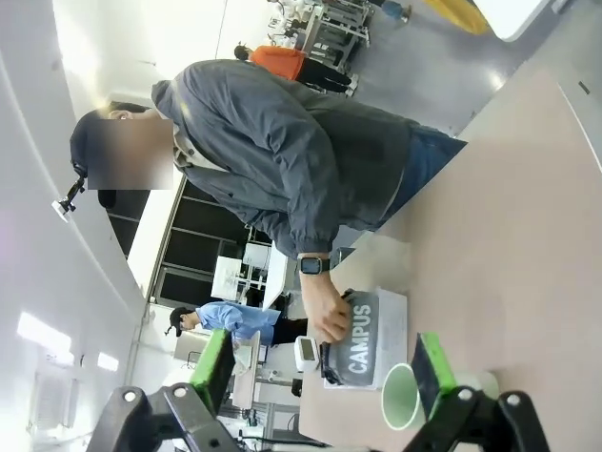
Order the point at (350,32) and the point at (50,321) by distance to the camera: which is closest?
point at (50,321)
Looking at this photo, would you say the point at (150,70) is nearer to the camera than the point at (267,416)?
no
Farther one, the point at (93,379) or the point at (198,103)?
point at (93,379)
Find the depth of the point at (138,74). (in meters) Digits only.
4.30
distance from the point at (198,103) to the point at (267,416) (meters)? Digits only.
2.23
